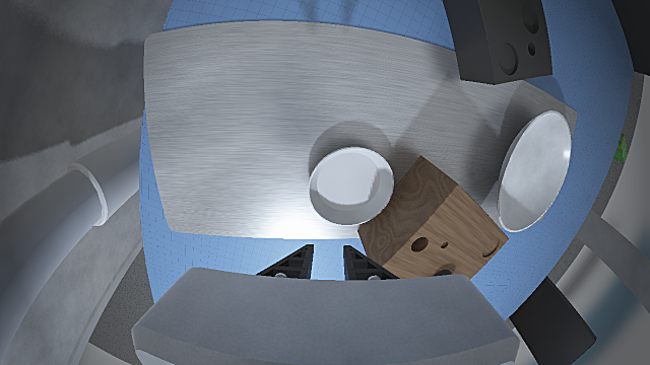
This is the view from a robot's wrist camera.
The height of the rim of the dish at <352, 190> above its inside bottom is 15mm.
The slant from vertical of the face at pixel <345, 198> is 90°.
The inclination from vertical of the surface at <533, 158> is 90°.
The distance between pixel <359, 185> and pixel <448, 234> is 100mm.
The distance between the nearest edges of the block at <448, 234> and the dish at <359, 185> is 5mm.
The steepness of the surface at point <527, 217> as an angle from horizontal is 51°.
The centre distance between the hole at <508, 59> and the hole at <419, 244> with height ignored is 186mm.
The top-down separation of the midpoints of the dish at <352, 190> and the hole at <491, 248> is 167mm.
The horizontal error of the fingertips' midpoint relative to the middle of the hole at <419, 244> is 93mm.
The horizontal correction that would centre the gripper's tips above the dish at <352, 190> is 33mm.
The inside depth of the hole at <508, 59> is 4mm.
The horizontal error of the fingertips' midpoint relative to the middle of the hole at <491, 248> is 201mm.
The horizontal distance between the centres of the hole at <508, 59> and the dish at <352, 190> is 190mm.
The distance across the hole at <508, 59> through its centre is 30mm.
